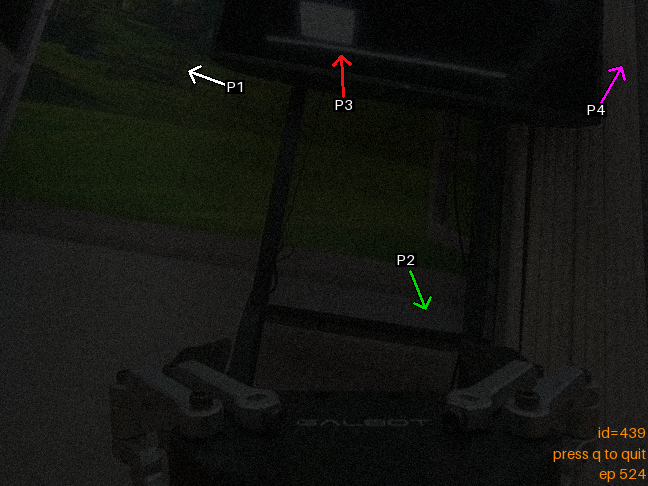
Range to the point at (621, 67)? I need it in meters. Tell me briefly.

Its depth is about 1.32 m.

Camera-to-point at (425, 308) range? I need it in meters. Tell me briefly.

That's 1.27 m.

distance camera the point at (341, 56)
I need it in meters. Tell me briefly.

Estimated at 1.13 m.

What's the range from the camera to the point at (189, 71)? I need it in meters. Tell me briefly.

I'd say 1.35 m.

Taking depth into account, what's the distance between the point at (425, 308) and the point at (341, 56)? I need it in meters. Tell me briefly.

Straight line: 0.67 m.

